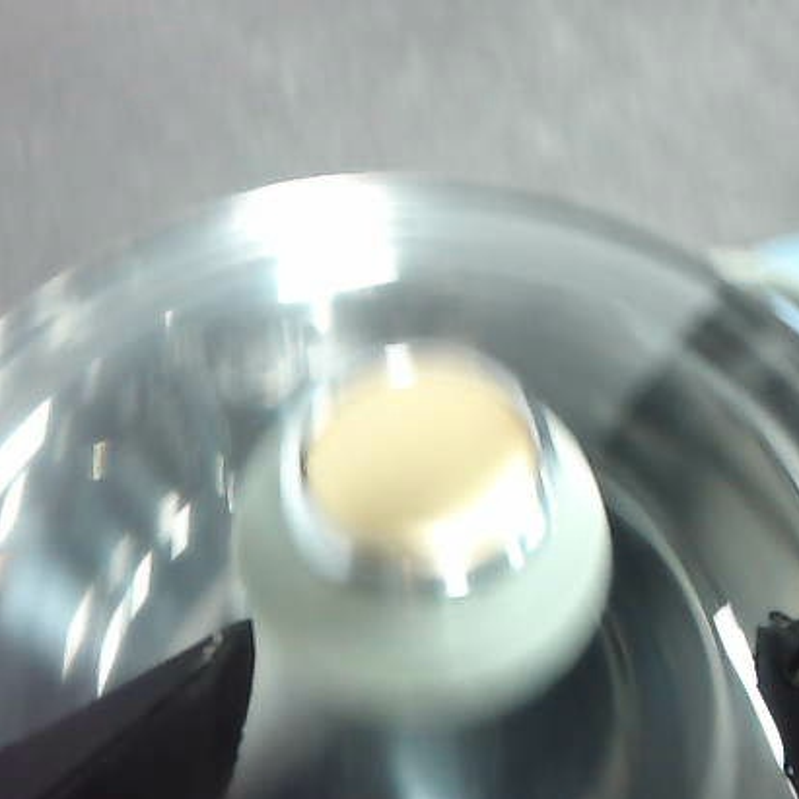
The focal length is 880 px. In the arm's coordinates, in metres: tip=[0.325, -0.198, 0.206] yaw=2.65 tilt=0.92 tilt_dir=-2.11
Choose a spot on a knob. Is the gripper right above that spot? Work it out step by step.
Knob: pixel (428, 514)
Spot straight below the gripper: (502, 703)
Offset right in the picture ≈ -0.013 m
Offset up in the picture ≈ 0.022 m
Picture right, in the arm's axes = (cos(yaw), sin(yaw)) = (cos(2.65), sin(2.65)) = (-0.882, 0.472)
Picture up, in the arm's axes = (-sin(yaw), cos(yaw)) = (-0.472, -0.882)
Move = offset right · picture right + offset up · picture up = -0.013 · (-0.882, 0.472) + 0.022 · (-0.472, -0.882) = (0.001, -0.026) m
New position = tip + move = (0.325, -0.198) + (0.001, -0.026) = (0.326, -0.224) m
Distance to move = √(0.001² + (-0.026)²) = 0.026 m
Lined up (within 0.02 m)? 0.026 ≥ 0.02, so no
